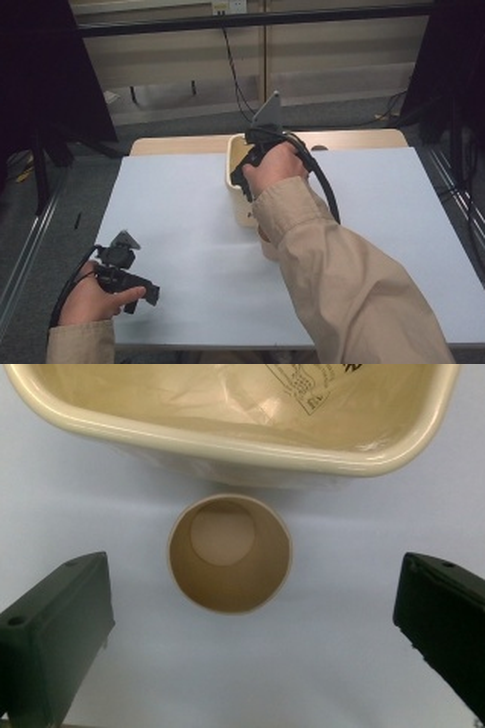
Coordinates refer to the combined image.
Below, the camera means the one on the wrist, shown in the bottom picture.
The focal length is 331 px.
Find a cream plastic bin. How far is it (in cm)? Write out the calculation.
Position in the image: (227, 449)
Opposite edges: (56, 425), (438, 425)
Apparent span = 438 - 56 = 382 px
Real span: about 13.6 cm
Depth = focal length * real span / apparent span = 331 * 13.6 / 382 = 11.8 cm
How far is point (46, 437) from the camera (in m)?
0.249
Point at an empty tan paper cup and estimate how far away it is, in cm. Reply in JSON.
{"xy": [229, 552], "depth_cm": 26.9}
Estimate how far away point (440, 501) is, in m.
0.275
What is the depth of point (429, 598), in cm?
8.3
